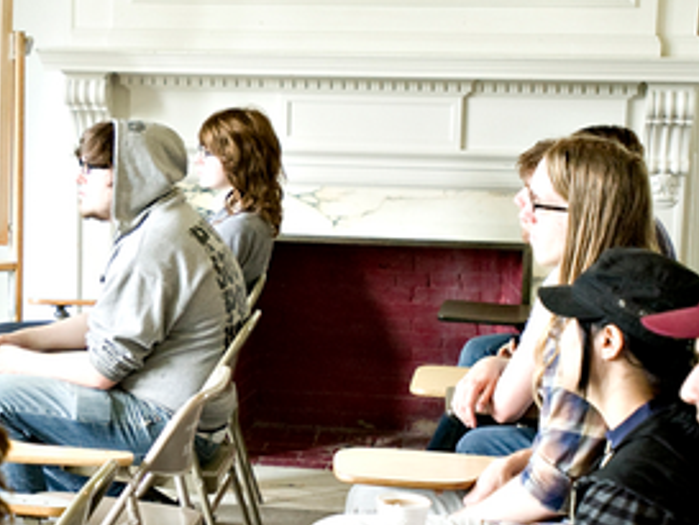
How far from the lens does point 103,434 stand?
3.26 meters

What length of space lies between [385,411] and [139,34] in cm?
173

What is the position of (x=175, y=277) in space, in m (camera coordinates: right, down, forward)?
(-0.40, 0.03, 3.25)

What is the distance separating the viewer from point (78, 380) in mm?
3263

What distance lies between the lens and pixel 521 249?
17.4 ft

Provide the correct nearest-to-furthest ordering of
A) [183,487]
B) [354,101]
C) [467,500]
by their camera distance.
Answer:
[467,500], [183,487], [354,101]

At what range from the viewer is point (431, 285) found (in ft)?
18.1

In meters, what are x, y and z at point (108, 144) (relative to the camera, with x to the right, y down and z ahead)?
(-0.58, -0.29, 3.45)

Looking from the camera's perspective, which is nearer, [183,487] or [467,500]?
[467,500]

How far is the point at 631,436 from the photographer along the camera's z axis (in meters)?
2.08

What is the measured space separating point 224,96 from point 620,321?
320 centimetres

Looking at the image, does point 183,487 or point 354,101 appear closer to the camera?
point 183,487

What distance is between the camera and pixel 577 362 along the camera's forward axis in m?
2.22

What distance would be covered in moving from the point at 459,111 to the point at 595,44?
0.50m

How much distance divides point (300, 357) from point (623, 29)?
166cm

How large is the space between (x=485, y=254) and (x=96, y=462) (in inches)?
114

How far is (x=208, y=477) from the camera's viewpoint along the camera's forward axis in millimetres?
3437

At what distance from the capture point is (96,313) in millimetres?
3265

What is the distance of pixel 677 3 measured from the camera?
520 centimetres

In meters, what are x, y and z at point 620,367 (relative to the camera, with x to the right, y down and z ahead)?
(0.38, 0.15, 2.14)

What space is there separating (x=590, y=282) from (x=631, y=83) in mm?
3039

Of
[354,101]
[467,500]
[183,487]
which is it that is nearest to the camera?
[467,500]

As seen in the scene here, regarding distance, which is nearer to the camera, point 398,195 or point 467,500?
point 467,500
